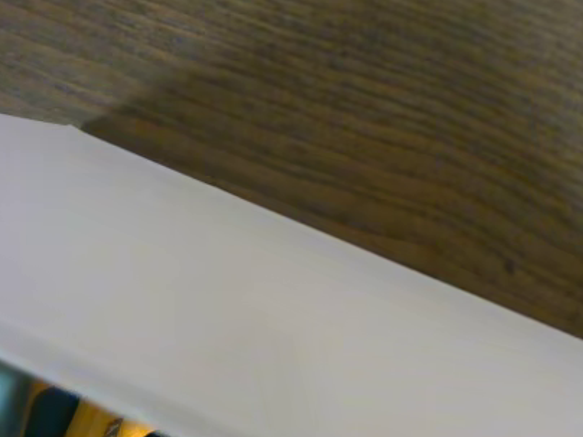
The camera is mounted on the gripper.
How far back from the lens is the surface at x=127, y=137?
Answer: roughly 14.6 cm
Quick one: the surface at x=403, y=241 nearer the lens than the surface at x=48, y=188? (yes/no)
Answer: no
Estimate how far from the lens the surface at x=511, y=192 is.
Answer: roughly 12.2 cm
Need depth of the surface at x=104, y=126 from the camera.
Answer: roughly 14.8 cm
